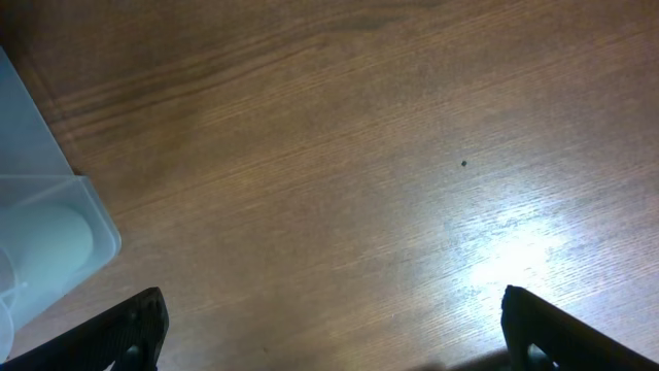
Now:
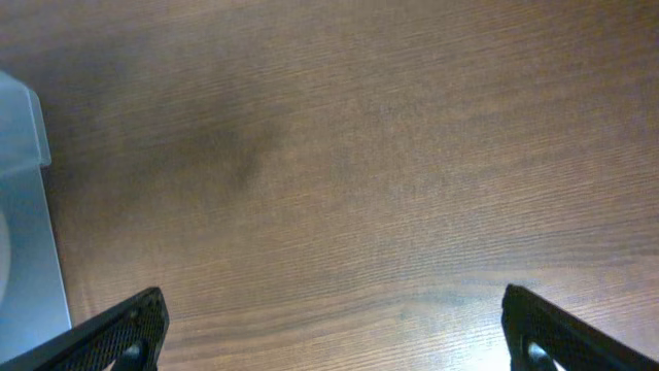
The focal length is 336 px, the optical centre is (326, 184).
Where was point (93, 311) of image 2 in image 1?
[44, 78]
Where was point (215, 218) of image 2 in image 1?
out of view
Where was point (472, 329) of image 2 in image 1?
[384, 48]
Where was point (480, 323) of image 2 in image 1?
[391, 42]
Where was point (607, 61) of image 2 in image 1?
out of view
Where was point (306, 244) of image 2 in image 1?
out of view
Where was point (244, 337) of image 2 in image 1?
[187, 81]
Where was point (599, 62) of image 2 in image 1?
out of view
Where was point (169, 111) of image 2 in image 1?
out of view
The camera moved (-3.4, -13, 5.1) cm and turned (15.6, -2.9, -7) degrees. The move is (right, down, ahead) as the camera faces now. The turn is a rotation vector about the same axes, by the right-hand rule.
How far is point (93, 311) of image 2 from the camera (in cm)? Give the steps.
Match in image 1: (44, 78)
Lens distortion: small
Corrected for the turn = (44, 78) rotated by (-15.6, 2.9, 7) degrees = (95, 146)
Parallax in y = 146 - 311 = -165 px
Pixels from centre = 146 - 184 = -38 px
Depth = (focal length * move down - pixels from centre * move ahead) / parallax = (336 * (-13) - (-38) * 5.1) / (-165) = (-4368 - (-193.8)) / (-165) = -4174.2 / (-165) = 25.3 cm
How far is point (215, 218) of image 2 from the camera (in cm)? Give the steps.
Match in image 1: out of view, so can't triangulate
Estimated depth ≈ 25.4 cm
